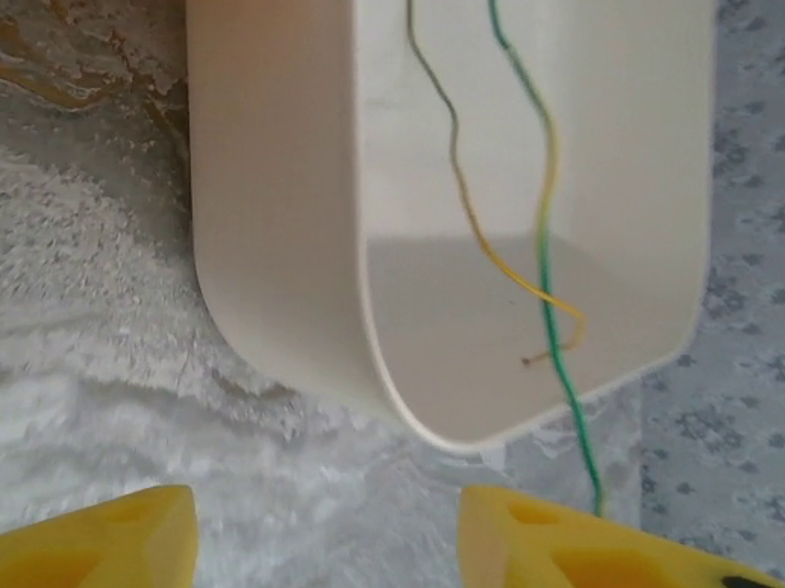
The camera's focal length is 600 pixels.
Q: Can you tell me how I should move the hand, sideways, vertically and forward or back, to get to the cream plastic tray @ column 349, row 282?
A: You'd move 4mm to the right, 23mm up and 38mm forward.
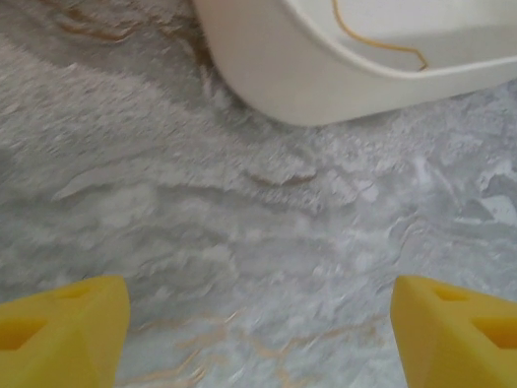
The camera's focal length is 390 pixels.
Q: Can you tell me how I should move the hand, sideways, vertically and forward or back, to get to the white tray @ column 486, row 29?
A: You'd move 179mm to the right, 30mm up and 246mm forward.
